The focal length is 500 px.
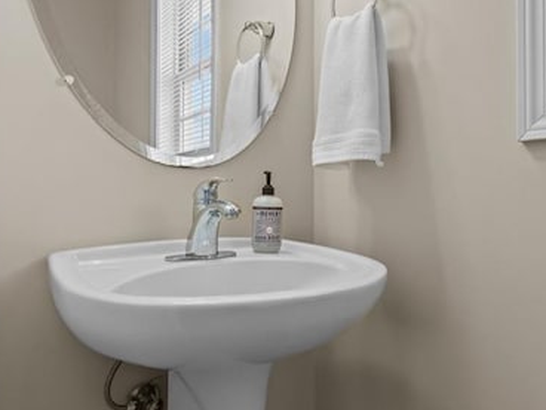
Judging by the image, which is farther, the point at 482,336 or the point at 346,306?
the point at 482,336

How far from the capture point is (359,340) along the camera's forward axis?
1.29 metres

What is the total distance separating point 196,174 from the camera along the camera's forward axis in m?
1.28

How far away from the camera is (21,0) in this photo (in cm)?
109

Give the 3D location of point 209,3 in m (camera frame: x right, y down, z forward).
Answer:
(-0.15, -0.51, 1.31)

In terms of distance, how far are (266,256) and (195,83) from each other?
474 millimetres

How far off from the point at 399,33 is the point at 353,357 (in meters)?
0.84

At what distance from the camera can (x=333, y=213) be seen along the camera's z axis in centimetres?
139

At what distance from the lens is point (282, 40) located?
141 cm

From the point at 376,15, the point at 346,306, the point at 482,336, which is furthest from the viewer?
the point at 376,15

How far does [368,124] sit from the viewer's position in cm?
112

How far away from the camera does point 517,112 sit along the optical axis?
3.00ft

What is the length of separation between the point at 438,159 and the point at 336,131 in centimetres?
26

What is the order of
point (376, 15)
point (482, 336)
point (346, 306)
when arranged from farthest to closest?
point (376, 15)
point (482, 336)
point (346, 306)

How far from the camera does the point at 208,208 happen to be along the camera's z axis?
115 centimetres

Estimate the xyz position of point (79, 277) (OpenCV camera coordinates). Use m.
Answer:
(-0.33, 0.13, 0.92)

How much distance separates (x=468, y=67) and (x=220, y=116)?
62 cm

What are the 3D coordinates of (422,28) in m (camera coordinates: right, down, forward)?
(0.35, -0.41, 1.13)

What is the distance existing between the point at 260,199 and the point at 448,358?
57 cm

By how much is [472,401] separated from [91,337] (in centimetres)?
75

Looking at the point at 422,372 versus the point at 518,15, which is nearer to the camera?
the point at 518,15

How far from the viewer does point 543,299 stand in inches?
34.3

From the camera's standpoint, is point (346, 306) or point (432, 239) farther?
point (432, 239)
